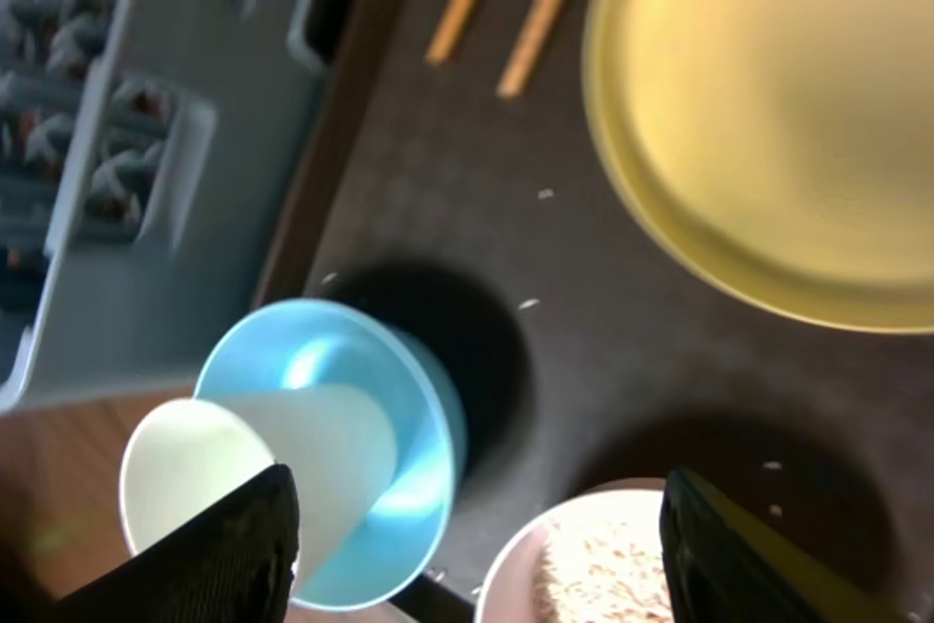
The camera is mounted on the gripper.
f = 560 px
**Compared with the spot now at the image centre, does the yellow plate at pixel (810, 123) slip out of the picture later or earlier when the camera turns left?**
Earlier

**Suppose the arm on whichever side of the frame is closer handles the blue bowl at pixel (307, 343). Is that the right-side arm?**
No

